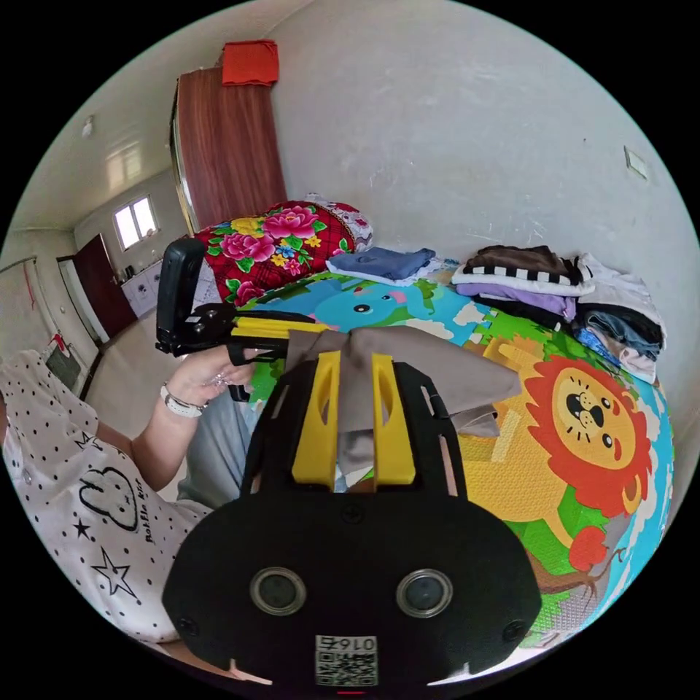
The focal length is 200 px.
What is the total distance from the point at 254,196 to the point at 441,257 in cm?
127.5

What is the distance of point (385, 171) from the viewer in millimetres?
737

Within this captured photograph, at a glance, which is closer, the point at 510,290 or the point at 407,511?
the point at 407,511

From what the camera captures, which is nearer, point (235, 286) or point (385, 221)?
point (235, 286)

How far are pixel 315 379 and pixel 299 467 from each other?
4.3 cm

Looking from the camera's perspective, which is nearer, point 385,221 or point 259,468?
point 259,468

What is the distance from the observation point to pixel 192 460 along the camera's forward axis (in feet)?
1.142

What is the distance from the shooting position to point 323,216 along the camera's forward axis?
0.842 m

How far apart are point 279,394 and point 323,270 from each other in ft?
2.749

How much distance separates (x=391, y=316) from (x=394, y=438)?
469mm

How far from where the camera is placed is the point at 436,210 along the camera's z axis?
718mm

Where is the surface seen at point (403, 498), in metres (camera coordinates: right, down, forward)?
(0.014, 0.039, 0.048)

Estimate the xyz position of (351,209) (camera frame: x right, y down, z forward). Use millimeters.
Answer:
(-3, -761, 914)

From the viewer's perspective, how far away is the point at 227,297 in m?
0.608

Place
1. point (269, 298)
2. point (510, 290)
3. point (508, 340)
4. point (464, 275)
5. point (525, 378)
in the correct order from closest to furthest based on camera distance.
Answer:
point (525, 378) → point (508, 340) → point (510, 290) → point (464, 275) → point (269, 298)

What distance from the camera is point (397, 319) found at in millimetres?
498

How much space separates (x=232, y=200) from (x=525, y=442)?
1.718 m

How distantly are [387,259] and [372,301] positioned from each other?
0.938ft

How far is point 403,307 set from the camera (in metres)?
0.542

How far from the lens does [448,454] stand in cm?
6.4

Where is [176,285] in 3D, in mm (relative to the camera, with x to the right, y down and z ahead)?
(-149, -60, 131)

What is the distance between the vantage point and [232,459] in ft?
1.284

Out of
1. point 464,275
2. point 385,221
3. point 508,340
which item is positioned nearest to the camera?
point 508,340
